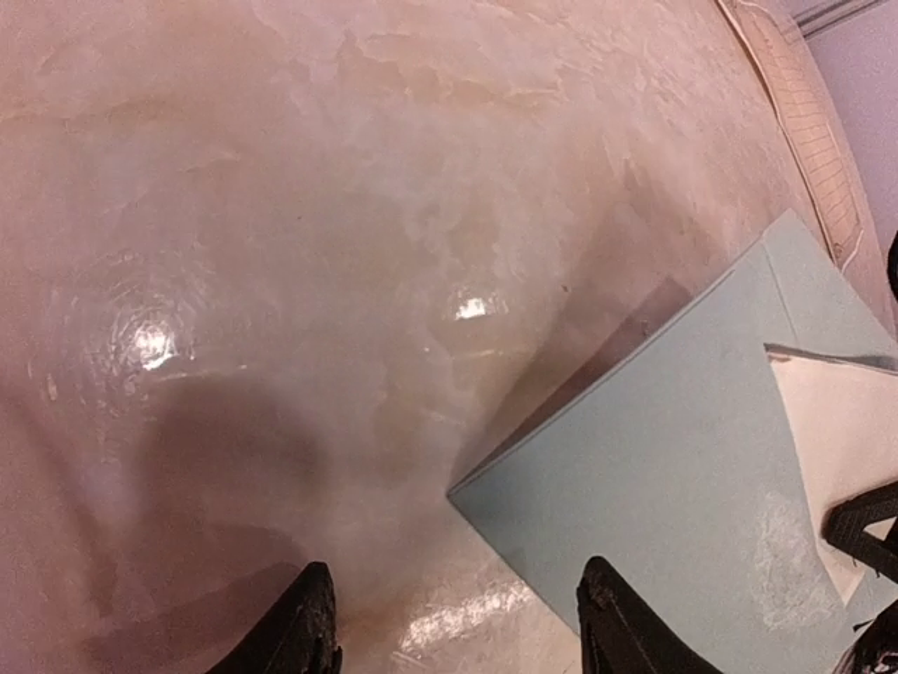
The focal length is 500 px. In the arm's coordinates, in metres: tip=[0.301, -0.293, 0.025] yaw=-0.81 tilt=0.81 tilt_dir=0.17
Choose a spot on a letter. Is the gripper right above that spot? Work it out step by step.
Letter: pixel (842, 423)
Spot straight below the gripper: (419, 565)
Error right in the image ≈ 0.133 m
Error up in the image ≈ 0.025 m
Image right, in the arm's axes = (cos(yaw), sin(yaw)) = (cos(-0.81), sin(-0.81)) = (0.689, -0.724)
Image up, in the arm's axes = (-sin(yaw), cos(yaw)) = (0.724, 0.689)
Move = error right × image right + error up × image up = 0.133 × (0.689, -0.724) + 0.025 × (0.724, 0.689) = (0.110, -0.079) m
Goal = tip + move = (0.301, -0.293) + (0.110, -0.079) = (0.411, -0.372) m
Distance to move = √(0.110² + (-0.079)²) = 0.135 m
Lined up (within 0.02 m)? 0.135 ≥ 0.02, so no
